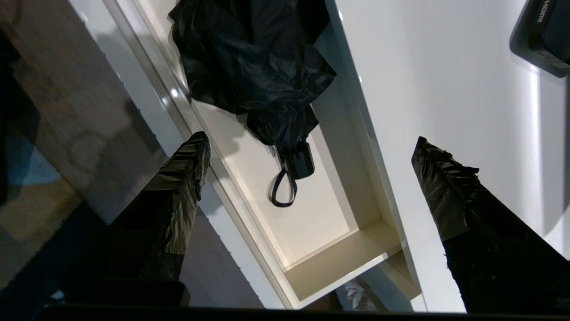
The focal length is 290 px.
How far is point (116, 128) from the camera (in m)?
0.58
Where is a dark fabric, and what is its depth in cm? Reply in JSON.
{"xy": [258, 70], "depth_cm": 23.3}
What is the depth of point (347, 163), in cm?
41.6
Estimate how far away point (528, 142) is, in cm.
33.1
